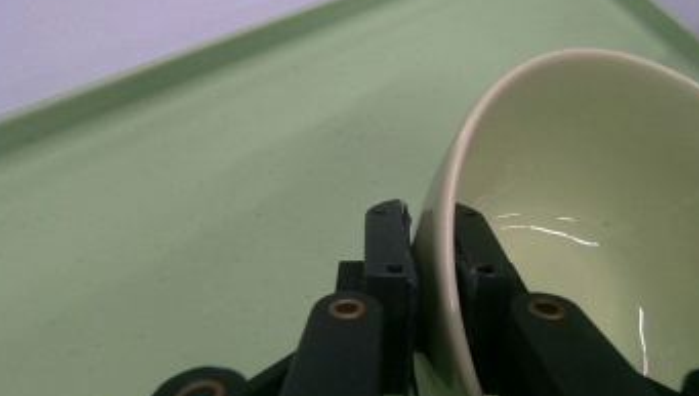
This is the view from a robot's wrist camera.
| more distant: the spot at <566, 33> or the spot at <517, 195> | The spot at <566, 33>. |
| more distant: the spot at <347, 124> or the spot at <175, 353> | The spot at <347, 124>. |
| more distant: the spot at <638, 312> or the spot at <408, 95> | The spot at <408, 95>. |
